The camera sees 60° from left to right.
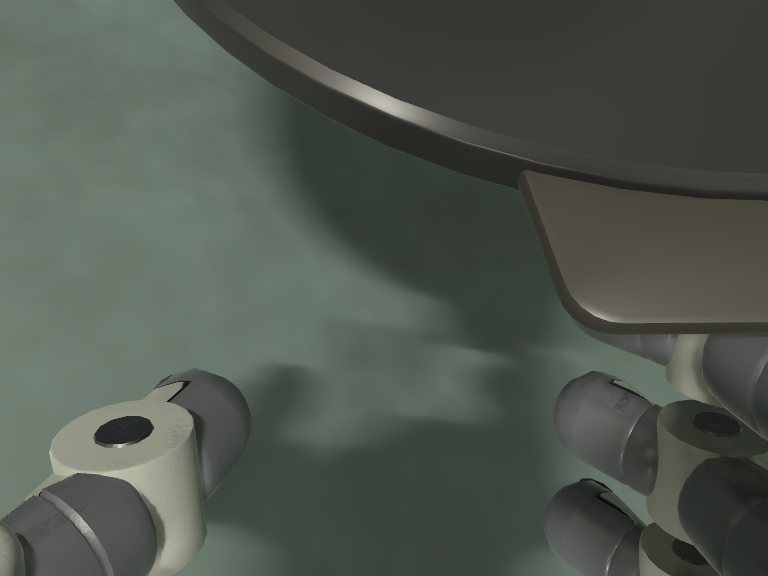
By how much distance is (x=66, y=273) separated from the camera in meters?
0.286

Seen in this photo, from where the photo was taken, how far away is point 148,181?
32.2cm

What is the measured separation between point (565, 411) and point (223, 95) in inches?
11.16

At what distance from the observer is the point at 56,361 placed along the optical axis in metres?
0.267

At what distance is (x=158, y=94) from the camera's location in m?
0.349

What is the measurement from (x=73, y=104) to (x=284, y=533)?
8.99 inches

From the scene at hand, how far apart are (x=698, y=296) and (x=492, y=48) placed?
0.050m

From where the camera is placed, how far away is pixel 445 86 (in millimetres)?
105

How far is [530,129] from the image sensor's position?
101mm

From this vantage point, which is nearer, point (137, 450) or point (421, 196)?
point (137, 450)

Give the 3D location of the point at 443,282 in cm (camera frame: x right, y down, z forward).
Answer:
(3.2, -0.3, 35.5)

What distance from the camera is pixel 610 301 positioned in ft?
0.304

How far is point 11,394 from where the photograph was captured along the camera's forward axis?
255mm

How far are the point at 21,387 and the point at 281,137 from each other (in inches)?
7.16

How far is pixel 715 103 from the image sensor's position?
0.104m

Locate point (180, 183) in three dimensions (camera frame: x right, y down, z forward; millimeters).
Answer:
(-100, -51, 328)

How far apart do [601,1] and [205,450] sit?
0.111 m

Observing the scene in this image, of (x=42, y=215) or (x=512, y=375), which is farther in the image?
(x=512, y=375)

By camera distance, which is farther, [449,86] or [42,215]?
[42,215]

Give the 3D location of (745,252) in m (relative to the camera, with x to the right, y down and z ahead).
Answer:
(0.052, -0.005, 0.096)

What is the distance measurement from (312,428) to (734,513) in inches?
7.92

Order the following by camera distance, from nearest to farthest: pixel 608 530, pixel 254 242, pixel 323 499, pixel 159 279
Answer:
1. pixel 608 530
2. pixel 323 499
3. pixel 159 279
4. pixel 254 242

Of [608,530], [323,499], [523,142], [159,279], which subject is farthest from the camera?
[159,279]
